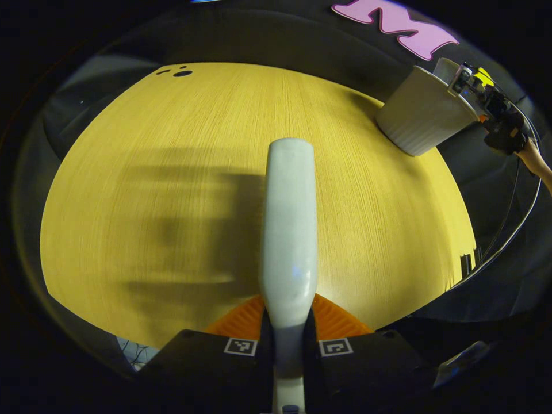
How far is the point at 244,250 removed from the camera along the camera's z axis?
0.627 feet

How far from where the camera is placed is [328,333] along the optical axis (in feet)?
0.244

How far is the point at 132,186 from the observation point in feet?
0.603

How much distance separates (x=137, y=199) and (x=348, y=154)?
0.337 metres

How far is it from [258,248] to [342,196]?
0.491 feet

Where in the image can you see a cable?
(517, 229)

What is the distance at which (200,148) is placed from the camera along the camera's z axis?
0.753ft

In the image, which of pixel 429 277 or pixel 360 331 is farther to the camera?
pixel 429 277

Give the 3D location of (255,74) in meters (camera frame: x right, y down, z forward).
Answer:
(-0.060, -0.387, 0.354)

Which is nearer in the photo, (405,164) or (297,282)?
(297,282)

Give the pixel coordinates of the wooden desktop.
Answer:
(148,172)

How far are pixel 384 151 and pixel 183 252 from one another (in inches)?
16.82

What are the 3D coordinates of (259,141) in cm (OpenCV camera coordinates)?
(-2.5, -11.0, 25.8)

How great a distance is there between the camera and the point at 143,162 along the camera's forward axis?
199mm

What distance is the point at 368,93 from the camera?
0.446m

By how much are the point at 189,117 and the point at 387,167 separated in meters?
0.388

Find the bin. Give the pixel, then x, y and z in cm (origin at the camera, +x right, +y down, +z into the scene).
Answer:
(421, 118), at (32.2, -23.2, 26.8)

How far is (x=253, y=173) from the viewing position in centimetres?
23.3

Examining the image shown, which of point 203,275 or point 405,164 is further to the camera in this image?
point 405,164

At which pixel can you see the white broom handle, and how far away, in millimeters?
(289, 230), 102 millimeters

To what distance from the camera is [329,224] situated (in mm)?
233
